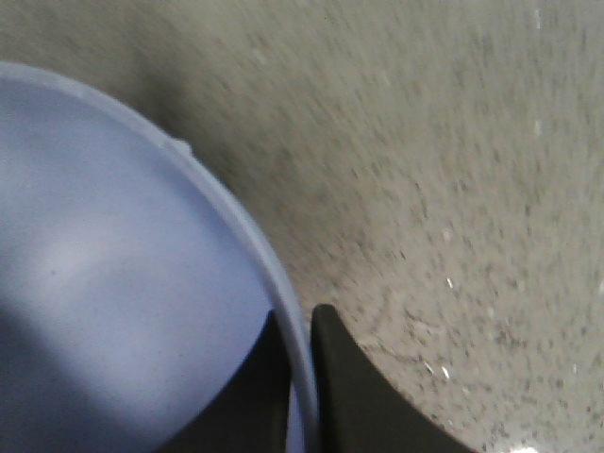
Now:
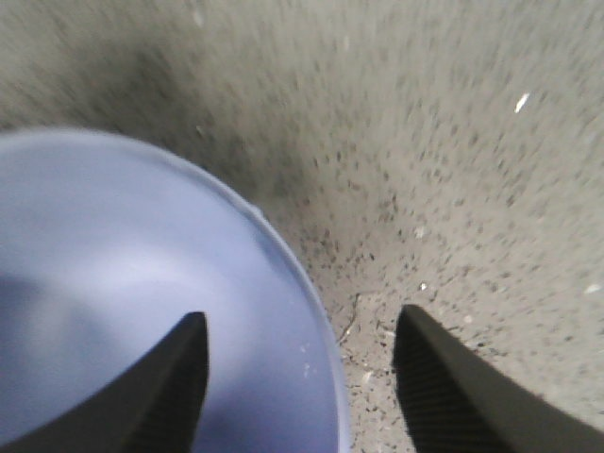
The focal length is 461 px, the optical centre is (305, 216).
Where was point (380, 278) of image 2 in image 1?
[413, 282]
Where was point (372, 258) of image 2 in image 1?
[405, 264]
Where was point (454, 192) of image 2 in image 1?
[478, 208]
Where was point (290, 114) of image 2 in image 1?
[334, 137]
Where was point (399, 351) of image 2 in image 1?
on the gripper
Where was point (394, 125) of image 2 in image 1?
[425, 148]
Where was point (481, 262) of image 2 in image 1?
[503, 270]
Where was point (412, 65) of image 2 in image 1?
[442, 99]
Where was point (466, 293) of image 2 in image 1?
[489, 298]
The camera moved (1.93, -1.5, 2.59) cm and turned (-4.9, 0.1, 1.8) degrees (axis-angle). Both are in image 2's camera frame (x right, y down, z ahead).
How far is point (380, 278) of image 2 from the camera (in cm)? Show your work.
Match in image 1: (413, 282)
Lens distortion: small
Without the rotation = (413, 282) rotated by (4.9, -0.1, -1.8) degrees = (413, 239)
Shift in y = 239 - 278 = -39 px
Pixels from centre = 239 - 216 = 23 px
Depth = (focal length × move down - pixels from centre × move ahead) / shift = (461 × (-1.5) - 23 × 2.59) / (-39) = (-691.5 - 59.57) / (-39) = -751.07 / (-39) = 19.3 cm
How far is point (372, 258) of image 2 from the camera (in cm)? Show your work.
Match in image 1: (405, 264)
Lens distortion: small
Without the rotation = (405, 264) rotated by (4.9, -0.1, -1.8) degrees = (405, 221)
Shift in y = 221 - 258 = -37 px
Pixels from centre = 221 - 216 = 5 px
Depth = (focal length × move down - pixels from centre × move ahead) / shift = (461 × (-1.5) - 5 × 2.59) / (-37) = (-691.5 - 12.95) / (-37) = -704.45 / (-37) = 19.0 cm
